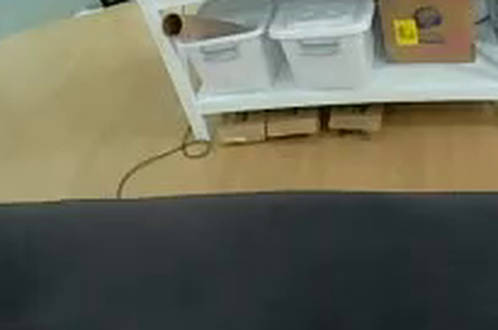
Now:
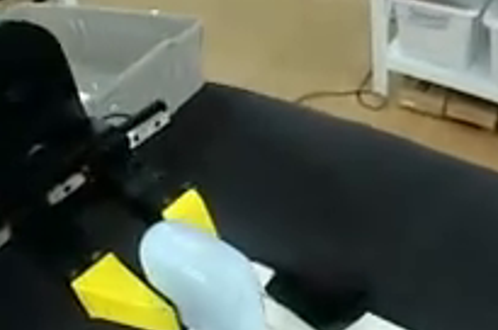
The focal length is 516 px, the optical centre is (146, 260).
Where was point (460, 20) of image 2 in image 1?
[249, 43]
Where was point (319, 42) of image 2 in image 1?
[140, 110]
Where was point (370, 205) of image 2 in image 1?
[53, 273]
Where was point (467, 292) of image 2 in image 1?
[131, 321]
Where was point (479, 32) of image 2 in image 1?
[272, 47]
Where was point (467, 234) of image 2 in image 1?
[136, 267]
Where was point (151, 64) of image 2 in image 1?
out of view
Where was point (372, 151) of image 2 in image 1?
[61, 222]
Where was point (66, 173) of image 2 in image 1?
out of view
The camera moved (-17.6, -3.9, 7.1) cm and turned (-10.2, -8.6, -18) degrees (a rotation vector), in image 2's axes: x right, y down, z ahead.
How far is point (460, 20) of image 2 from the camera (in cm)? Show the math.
Same point in image 1: (249, 43)
Lens distortion: too large to triangulate
Depth ≈ 120.4 cm
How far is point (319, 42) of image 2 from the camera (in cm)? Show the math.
Same point in image 1: (140, 110)
Lens distortion: too large to triangulate
Depth ≈ 193.9 cm
